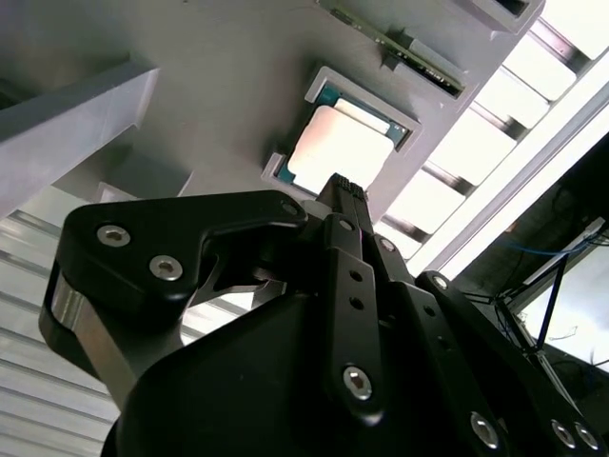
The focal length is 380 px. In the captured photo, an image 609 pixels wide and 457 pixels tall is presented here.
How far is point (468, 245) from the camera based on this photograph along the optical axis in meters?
0.24

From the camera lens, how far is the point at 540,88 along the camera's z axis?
0.618ft

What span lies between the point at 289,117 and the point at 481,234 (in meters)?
0.14

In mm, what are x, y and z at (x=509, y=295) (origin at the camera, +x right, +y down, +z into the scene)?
(660, 222, 1198)

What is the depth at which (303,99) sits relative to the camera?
0.19m

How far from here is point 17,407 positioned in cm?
34.6

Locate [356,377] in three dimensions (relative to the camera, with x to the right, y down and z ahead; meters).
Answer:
(0.009, 0.027, 0.067)

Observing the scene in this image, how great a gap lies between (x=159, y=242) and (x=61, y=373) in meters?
0.32

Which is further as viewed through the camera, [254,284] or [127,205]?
[254,284]

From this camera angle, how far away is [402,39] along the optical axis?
0.17 m

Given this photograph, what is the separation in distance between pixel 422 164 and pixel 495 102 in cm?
4.7

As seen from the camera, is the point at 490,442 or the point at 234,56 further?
the point at 234,56

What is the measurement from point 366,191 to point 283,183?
4.9 centimetres

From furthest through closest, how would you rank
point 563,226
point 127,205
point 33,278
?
point 563,226 → point 33,278 → point 127,205

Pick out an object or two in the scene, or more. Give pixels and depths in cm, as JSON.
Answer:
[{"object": "cpu", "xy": [341, 148], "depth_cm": 18.4}]

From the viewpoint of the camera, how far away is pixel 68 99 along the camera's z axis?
0.12m

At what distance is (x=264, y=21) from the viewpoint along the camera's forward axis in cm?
16.9

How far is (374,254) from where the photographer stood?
0.12 m
